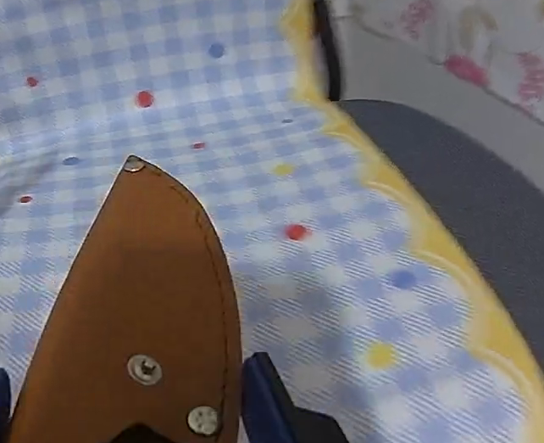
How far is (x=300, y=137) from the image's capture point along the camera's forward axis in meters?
0.406

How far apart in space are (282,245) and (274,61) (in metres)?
0.219

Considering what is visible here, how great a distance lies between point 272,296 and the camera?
27.3 centimetres

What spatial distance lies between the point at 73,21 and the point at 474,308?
352mm

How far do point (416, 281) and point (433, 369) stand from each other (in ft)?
0.187

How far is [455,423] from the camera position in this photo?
21.2cm

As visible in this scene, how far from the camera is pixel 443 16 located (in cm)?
59.9

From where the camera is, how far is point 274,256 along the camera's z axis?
0.981 ft

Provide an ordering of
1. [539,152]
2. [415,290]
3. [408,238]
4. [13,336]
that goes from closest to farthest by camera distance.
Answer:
1. [13,336]
2. [415,290]
3. [408,238]
4. [539,152]

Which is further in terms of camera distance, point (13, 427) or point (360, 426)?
point (360, 426)

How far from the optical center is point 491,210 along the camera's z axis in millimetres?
320

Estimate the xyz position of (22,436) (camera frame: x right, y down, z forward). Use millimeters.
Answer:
(-46, 42, 85)

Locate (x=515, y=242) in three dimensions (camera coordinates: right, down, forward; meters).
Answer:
(0.152, 0.011, 0.298)

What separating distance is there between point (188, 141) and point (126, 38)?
0.332ft

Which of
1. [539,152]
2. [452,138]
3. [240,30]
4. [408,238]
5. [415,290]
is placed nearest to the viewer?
[415,290]

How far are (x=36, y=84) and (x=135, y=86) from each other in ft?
0.279

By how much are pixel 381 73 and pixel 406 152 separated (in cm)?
41.2

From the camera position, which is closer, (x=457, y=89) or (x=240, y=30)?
(x=240, y=30)

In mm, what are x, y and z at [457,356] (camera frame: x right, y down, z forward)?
(93, 62, 238)

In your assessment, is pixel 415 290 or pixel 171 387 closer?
pixel 171 387

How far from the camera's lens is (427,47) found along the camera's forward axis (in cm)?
65.0

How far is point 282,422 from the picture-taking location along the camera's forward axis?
0.094 meters

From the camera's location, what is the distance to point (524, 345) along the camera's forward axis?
0.239 metres
